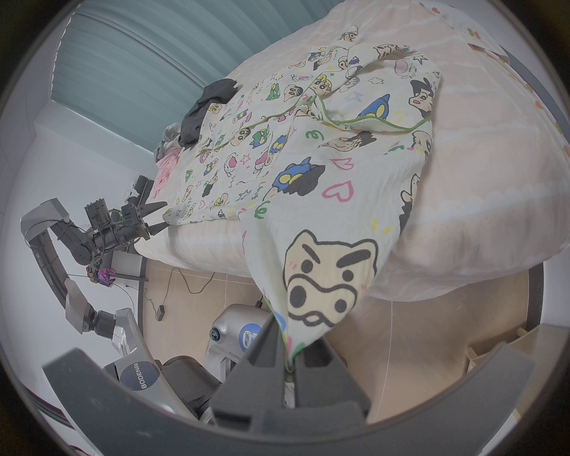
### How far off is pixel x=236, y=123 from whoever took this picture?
34.2 centimeters

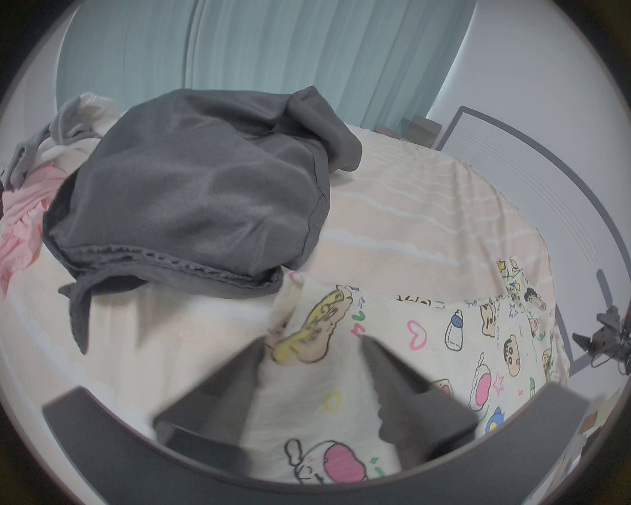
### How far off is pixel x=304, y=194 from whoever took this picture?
9.5 centimeters

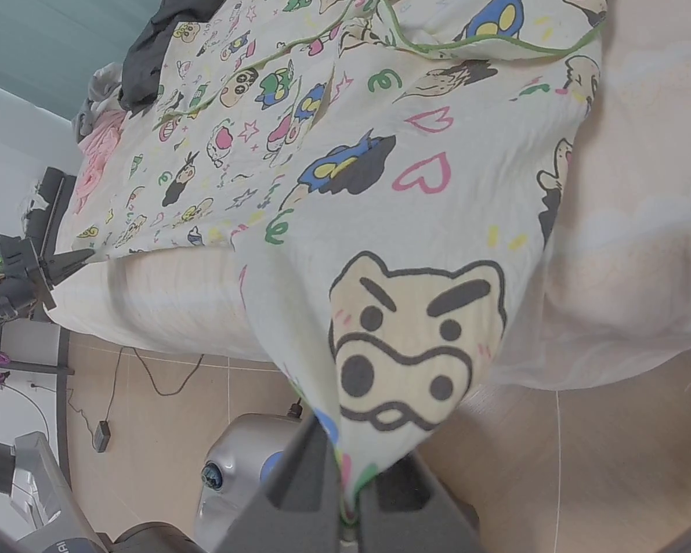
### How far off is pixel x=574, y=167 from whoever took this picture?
10.8 centimeters

